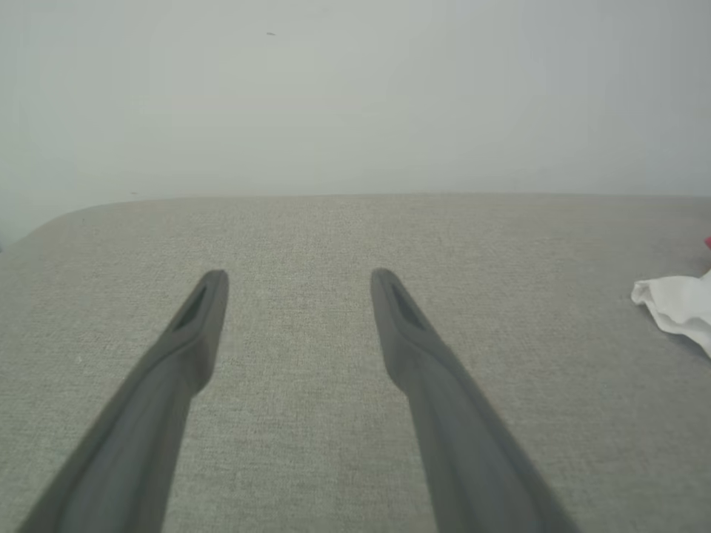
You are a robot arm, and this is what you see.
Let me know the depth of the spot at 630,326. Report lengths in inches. Close to 9.8 inches.
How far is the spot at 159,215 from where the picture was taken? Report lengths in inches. The camera is 14.9 inches from the spot at 159,215.
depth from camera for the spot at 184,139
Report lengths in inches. Roughly 21.1 inches.
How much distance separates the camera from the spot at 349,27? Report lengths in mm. It's roughly 466 millimeters from the lens.
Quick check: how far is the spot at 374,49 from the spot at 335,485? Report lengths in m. Around 0.505 meters.
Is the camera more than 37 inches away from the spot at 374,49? no
